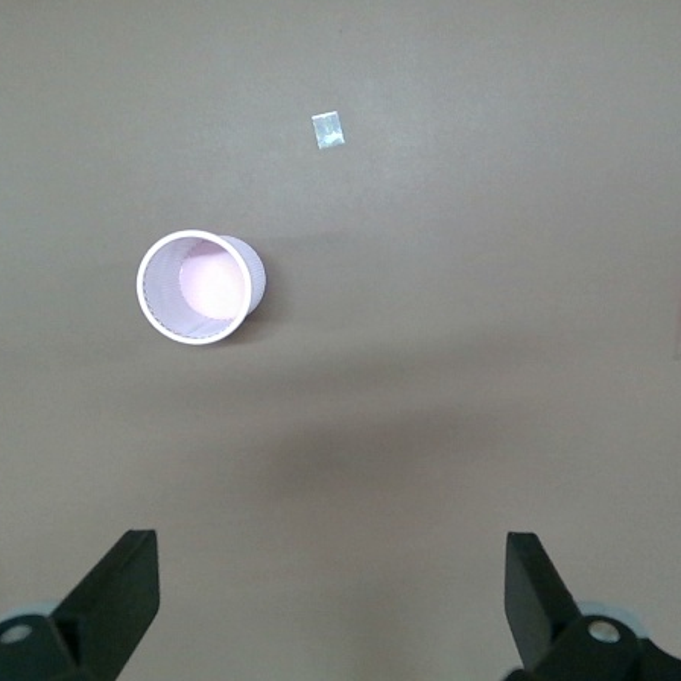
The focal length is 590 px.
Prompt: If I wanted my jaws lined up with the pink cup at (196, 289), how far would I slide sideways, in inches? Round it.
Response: 6 inches left

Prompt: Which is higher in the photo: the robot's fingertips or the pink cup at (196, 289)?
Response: the pink cup at (196, 289)

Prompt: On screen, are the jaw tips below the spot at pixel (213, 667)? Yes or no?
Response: no

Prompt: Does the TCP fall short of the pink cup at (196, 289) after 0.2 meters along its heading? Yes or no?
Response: yes

